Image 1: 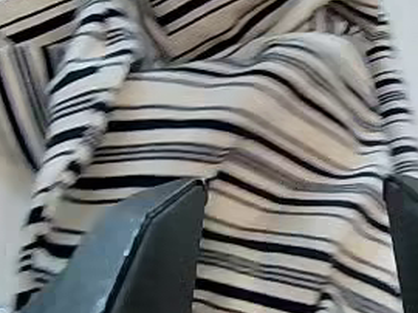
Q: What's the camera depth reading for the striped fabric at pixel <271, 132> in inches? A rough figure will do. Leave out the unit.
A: 6
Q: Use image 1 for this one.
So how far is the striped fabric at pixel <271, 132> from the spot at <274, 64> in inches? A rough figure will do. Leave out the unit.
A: 1
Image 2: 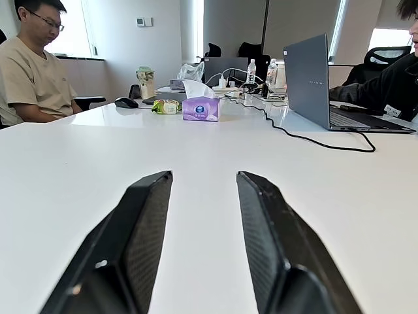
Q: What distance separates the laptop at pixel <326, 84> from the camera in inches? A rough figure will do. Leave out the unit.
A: 22
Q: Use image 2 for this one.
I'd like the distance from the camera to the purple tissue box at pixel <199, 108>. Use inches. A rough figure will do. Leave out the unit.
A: 26
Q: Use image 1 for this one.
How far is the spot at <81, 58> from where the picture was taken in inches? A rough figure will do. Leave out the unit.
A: 7
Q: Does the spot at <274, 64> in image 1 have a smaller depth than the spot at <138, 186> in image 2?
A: no
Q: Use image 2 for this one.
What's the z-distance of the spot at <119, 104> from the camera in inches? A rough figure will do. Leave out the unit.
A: 35
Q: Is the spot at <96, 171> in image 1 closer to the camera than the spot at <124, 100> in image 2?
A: yes
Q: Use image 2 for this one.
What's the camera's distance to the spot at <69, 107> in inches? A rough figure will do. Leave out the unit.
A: 50
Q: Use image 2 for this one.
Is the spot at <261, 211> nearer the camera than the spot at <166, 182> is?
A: yes
